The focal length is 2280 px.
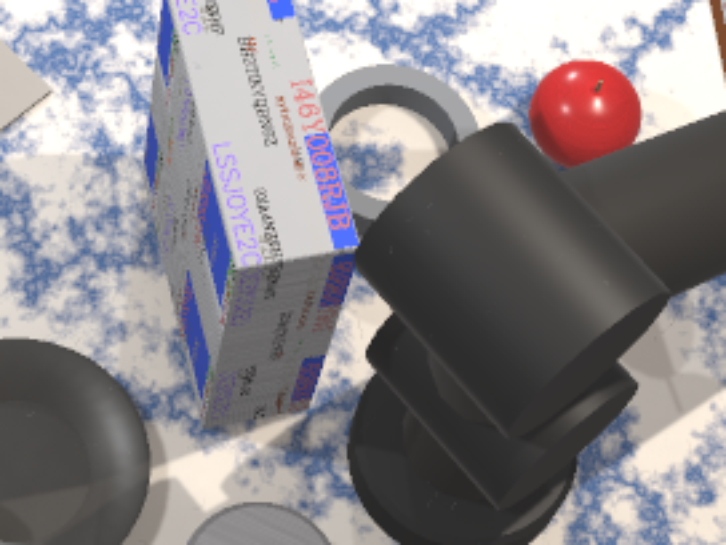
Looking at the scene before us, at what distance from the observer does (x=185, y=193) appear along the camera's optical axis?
1.16 m

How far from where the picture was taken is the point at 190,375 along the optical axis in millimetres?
1251

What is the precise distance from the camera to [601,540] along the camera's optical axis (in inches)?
49.18

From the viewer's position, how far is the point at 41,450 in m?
1.22

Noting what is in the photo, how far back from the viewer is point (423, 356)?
1112 mm

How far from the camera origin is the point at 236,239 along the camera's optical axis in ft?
3.48

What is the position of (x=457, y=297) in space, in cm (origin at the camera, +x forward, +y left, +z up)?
(94.9, -3.9, -1.0)

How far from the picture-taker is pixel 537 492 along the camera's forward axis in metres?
1.22

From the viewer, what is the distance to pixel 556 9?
1.39 metres

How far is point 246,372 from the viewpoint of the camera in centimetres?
118.1
